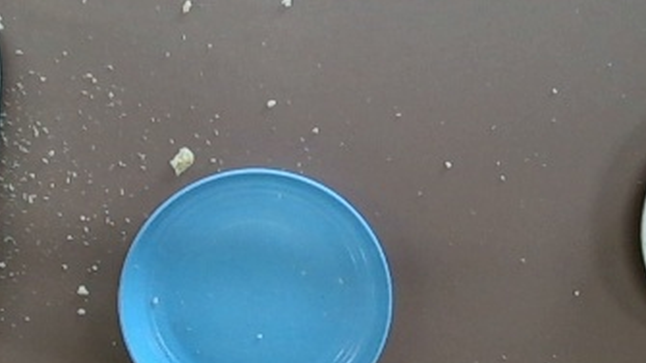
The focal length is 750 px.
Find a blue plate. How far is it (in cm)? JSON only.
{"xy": [255, 280], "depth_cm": 56.1}
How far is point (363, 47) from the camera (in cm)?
52.9
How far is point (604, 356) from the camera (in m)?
0.596
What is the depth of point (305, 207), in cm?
54.4
